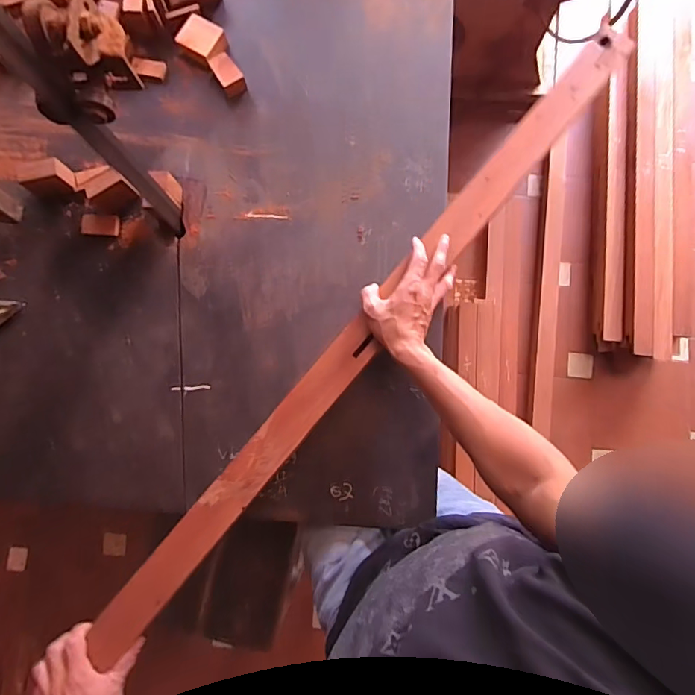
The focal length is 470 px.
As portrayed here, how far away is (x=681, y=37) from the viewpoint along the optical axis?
144.4 cm

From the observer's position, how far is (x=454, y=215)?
67.2 centimetres

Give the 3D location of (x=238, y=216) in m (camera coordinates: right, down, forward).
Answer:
(-0.169, -0.203, 0.732)

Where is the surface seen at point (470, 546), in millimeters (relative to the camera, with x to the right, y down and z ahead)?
(92, 147, 349)

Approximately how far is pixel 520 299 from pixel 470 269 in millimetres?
190

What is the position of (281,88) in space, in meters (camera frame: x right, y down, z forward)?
(-0.107, -0.419, 0.761)

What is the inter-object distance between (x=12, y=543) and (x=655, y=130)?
7.473 ft

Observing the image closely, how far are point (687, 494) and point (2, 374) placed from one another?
1900 millimetres

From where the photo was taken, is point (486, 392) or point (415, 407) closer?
point (415, 407)

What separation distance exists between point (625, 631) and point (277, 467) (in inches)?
66.02

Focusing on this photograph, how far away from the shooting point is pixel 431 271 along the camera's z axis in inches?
24.92

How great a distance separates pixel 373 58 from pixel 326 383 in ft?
1.786

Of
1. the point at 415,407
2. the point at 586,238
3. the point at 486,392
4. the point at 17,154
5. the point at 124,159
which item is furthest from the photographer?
the point at 586,238

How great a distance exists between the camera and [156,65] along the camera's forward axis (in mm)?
774

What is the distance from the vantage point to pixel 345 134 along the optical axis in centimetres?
74.8

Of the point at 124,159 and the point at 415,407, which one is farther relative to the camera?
the point at 415,407

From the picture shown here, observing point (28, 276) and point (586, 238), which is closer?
point (28, 276)

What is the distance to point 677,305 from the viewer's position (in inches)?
53.16

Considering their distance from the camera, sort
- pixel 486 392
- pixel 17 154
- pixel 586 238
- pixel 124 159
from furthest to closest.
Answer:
pixel 586 238
pixel 486 392
pixel 17 154
pixel 124 159

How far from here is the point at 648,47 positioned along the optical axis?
143.8 centimetres

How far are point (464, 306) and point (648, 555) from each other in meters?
1.069

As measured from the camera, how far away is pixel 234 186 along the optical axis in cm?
74.2

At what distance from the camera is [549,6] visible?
1.283 m
